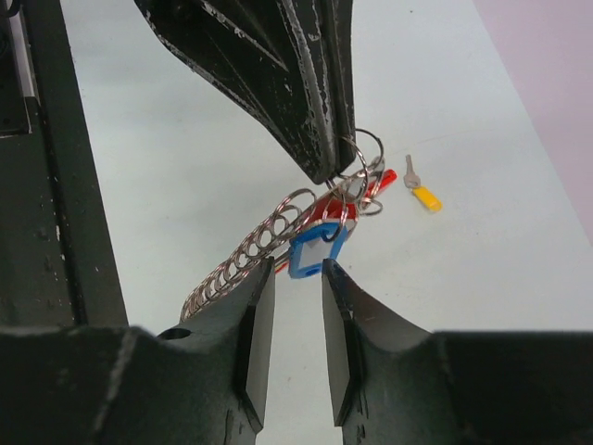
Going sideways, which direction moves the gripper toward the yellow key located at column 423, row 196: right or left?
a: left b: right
b: right
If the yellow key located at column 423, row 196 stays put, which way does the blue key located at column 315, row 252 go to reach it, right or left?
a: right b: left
a: right
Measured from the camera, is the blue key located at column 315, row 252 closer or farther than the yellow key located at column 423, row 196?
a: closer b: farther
a: closer
